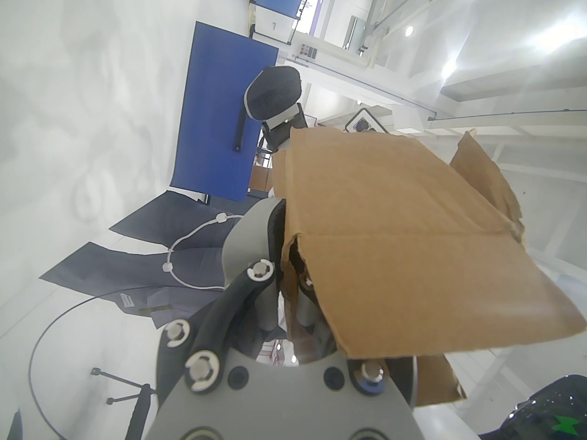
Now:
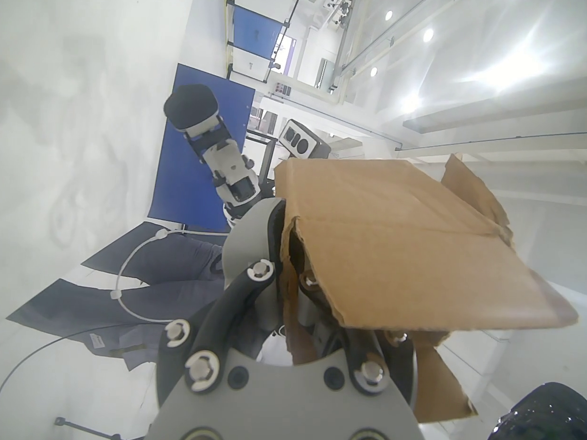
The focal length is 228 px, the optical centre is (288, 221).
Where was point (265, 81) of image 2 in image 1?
[289, 43]
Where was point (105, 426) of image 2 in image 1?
[137, 376]
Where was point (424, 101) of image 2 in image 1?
[463, 66]
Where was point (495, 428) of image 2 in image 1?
[511, 415]
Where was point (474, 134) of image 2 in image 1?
[517, 105]
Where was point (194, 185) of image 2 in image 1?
[215, 154]
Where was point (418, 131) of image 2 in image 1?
[455, 99]
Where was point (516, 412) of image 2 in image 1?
[534, 401]
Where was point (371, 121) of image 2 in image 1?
[403, 87]
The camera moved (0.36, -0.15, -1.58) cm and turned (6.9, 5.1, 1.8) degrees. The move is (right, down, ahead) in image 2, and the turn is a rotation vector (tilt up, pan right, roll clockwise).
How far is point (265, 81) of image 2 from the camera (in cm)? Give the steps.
In image 1: (289, 43)
Lens distortion: too large to triangulate
Estimated depth ≈ 563.8 cm
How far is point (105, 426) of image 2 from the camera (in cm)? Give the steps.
In image 1: (137, 376)
Lens distortion: too large to triangulate
Estimated depth ≈ 201.2 cm
